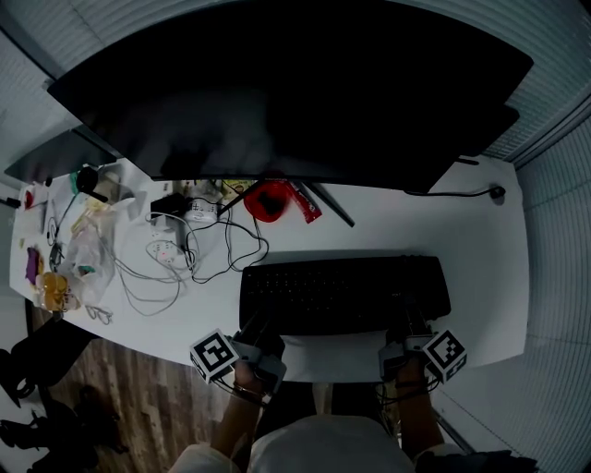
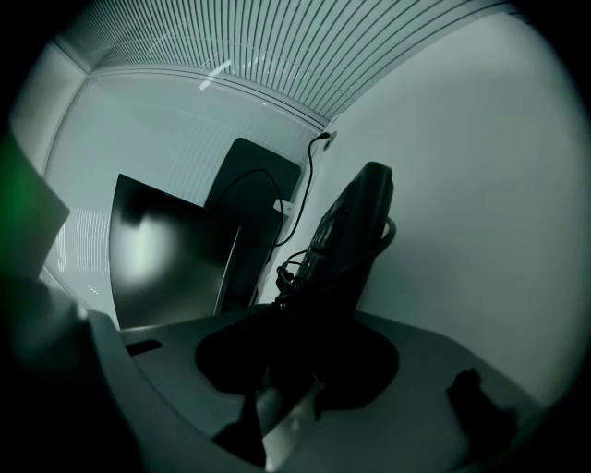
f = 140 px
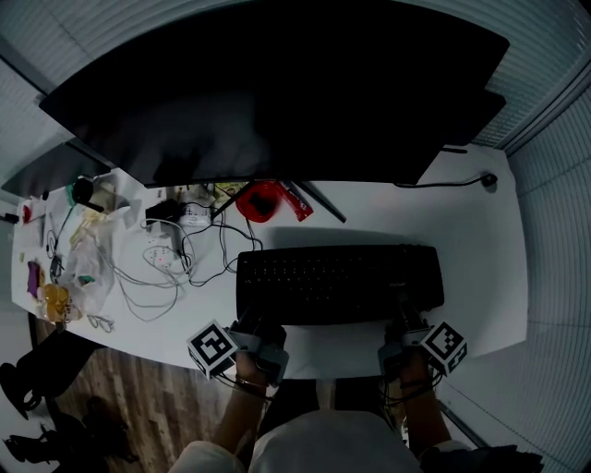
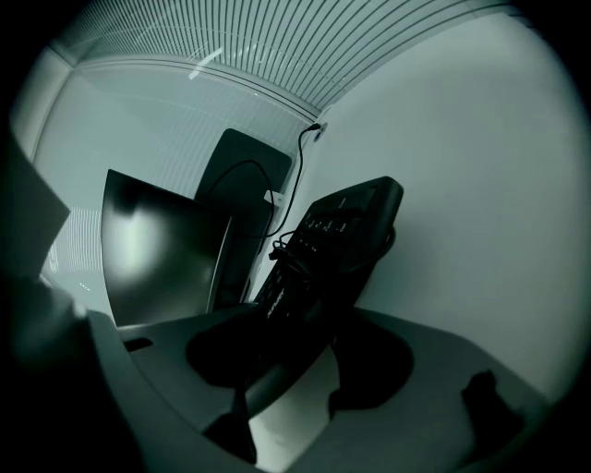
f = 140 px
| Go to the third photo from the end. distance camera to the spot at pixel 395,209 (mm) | 121 |
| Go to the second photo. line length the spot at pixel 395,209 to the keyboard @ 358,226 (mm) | 84 |
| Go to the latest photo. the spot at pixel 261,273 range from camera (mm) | 378 |
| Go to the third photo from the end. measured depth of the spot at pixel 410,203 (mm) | 107 |
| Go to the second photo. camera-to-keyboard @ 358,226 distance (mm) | 71 |
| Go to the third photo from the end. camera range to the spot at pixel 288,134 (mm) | 453 |
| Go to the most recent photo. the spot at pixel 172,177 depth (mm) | 356 |
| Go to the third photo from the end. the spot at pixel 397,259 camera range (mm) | 104 |
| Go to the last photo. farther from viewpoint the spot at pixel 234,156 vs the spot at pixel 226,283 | spot at pixel 226,283 |
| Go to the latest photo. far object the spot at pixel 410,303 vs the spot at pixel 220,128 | spot at pixel 220,128 |
